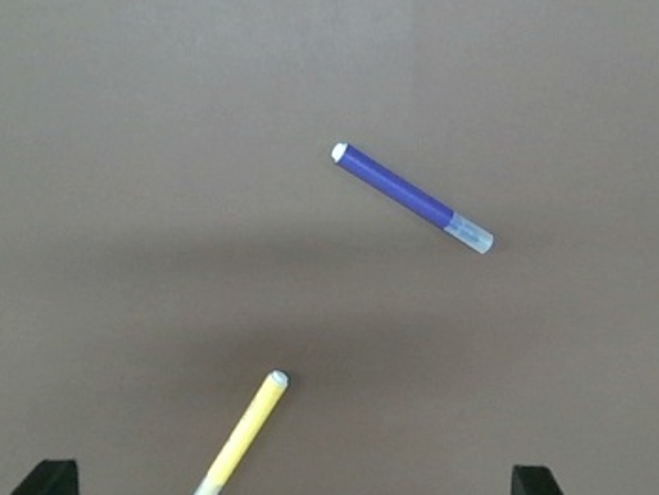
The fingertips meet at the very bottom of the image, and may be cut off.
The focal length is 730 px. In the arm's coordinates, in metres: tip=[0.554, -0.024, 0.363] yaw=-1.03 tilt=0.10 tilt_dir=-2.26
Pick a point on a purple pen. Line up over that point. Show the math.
Purple pen: at (348, 157)
Where the gripper would land: (312, 198)
Error right in the picture ≈ 0.026 m
Error up in the picture ≈ 0.030 m
Picture right, in the arm's axes = (cos(yaw), sin(yaw)) = (cos(-1.03), sin(-1.03)) = (0.515, -0.857)
Picture up, in the arm's axes = (-sin(yaw), cos(yaw)) = (0.857, 0.515)
Move = error right × picture right + error up × picture up = 0.026 × (0.515, -0.857) + 0.030 × (0.857, 0.515) = (0.039, -0.007) m
Goal = tip + move = (0.554, -0.024) + (0.039, -0.007) = (0.593, -0.031) m
Length of the move = √(0.039² + (-0.007)²) = 0.040 m
Lined up before moving (within 0.02 m)? 0.040 ≥ 0.02, so no
